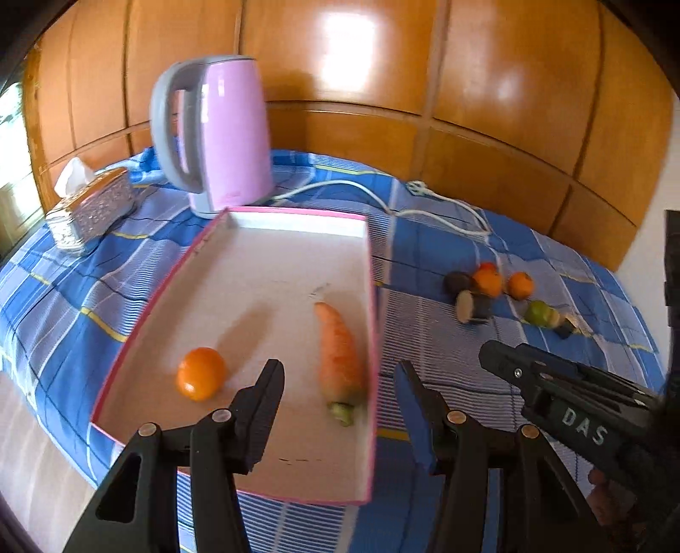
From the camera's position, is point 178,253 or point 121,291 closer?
point 121,291

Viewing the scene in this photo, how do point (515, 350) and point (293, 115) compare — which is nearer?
point (515, 350)

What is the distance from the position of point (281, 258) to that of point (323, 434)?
192 millimetres

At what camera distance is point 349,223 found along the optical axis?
1.016 feet

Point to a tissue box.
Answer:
(92,204)

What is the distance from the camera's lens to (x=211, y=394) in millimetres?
155

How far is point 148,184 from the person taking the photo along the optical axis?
441mm

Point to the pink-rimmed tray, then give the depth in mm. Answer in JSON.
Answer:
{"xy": [371, 298], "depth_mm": 209}

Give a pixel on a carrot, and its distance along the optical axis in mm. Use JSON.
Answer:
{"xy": [339, 357], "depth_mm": 168}

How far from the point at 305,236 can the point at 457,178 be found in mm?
365

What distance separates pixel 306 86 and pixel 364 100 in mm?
116

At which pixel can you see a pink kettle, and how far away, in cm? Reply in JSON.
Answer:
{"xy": [221, 136], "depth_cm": 26.7}

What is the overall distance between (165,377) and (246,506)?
0.115 meters

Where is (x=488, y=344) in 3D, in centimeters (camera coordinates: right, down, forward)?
(9.0, 2.9, 13.6)

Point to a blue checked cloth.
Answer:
(60, 298)

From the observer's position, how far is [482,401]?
181 mm

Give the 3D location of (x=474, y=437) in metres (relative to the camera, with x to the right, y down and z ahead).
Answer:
(0.041, 0.042, 0.061)

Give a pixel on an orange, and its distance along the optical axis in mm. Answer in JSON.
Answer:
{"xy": [201, 373], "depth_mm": 151}

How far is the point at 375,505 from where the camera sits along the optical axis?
12.3 centimetres

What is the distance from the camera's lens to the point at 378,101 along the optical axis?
0.388m

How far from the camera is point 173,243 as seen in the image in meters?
0.295

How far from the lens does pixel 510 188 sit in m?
0.442

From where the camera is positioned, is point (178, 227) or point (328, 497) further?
point (178, 227)
